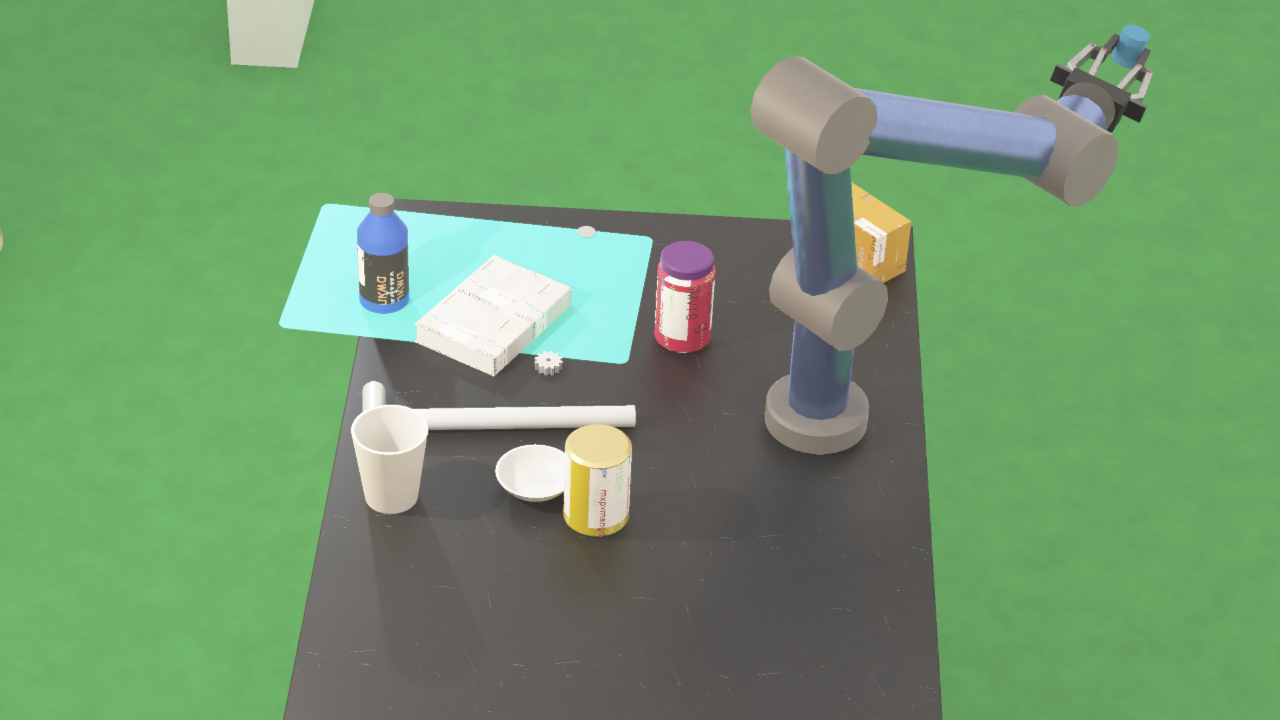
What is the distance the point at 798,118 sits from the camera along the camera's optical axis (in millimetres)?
2872

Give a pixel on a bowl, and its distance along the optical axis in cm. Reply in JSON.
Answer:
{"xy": [532, 472], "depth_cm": 314.0}

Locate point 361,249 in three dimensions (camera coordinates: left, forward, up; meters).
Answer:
(0.339, 3.317, 0.135)

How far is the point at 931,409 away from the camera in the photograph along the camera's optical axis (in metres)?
4.443

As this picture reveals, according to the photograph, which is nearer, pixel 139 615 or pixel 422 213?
pixel 422 213

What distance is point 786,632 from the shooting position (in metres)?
2.957

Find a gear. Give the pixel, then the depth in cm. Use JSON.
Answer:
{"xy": [548, 363], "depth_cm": 328.5}

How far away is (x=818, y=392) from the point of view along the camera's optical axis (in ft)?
10.363

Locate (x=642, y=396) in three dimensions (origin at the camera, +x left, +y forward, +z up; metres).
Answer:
(-0.003, 3.260, -0.044)

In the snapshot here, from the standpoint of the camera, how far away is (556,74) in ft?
16.985

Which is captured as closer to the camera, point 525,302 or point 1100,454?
point 525,302

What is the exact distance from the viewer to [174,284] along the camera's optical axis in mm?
4628

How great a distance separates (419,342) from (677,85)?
1937 millimetres

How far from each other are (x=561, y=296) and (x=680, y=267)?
18.5 centimetres

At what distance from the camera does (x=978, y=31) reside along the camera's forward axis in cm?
535.1

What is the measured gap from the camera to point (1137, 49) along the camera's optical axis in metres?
3.273

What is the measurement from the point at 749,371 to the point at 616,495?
34.5cm

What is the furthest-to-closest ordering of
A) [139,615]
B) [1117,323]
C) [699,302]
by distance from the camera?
[1117,323]
[139,615]
[699,302]

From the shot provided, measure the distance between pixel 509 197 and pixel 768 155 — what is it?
494 millimetres
